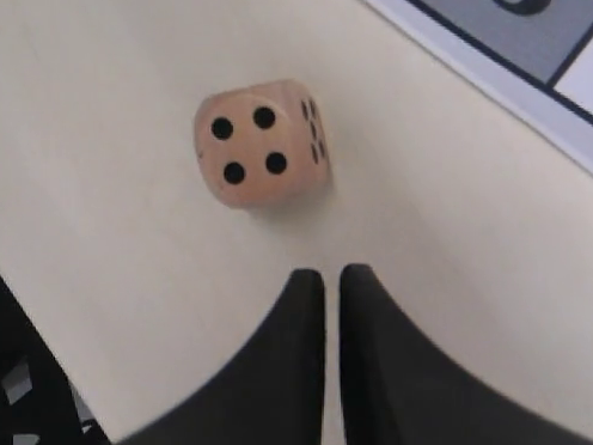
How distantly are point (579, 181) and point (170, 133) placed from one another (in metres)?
0.12

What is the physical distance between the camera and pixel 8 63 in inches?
7.20

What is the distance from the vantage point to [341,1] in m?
0.16

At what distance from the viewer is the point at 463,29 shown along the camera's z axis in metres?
0.15

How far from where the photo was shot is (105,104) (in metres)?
0.18

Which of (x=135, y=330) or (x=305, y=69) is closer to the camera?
(x=305, y=69)

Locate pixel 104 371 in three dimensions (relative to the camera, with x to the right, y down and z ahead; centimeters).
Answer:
(-6.3, 4.8, 20.0)

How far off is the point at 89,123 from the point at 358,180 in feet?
0.28

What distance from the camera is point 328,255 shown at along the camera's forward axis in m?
0.18

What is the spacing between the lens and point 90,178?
186 millimetres

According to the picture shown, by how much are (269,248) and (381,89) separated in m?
0.06

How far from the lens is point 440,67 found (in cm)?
15.9

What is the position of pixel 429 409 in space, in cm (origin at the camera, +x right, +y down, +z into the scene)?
(1.5, 2.1, 6.7)

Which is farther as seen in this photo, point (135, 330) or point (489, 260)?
point (135, 330)

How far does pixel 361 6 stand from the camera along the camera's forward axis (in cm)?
15.9

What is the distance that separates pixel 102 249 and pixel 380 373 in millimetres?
135

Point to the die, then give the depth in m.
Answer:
[262,144], 0.154 m
